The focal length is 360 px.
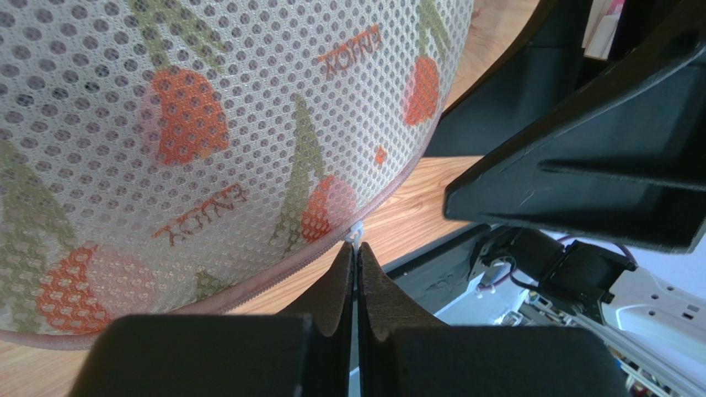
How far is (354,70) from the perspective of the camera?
11.4 centimetres

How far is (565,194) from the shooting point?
0.412ft

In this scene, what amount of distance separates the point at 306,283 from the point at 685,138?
0.219m

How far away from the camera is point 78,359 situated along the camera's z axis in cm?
17.0

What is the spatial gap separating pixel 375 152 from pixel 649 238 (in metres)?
0.098

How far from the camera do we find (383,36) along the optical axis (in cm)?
11.5

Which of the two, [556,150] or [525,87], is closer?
[556,150]

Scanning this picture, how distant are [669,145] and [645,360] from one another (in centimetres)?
80.3

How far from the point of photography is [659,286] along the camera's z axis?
37.8 cm

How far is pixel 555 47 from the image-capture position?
0.548 feet

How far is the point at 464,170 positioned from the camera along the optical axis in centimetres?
32.9

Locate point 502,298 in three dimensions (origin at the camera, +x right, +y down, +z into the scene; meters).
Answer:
(0.285, 0.189, 0.704)

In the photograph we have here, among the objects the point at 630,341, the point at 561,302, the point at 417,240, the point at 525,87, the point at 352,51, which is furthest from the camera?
the point at 630,341

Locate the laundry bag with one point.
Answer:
[207,124]

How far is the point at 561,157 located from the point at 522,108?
0.072m

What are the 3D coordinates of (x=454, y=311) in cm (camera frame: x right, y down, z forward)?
(14.3, 16.3, 53.2)

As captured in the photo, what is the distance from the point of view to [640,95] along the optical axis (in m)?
0.107

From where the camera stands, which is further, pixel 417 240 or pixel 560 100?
pixel 417 240
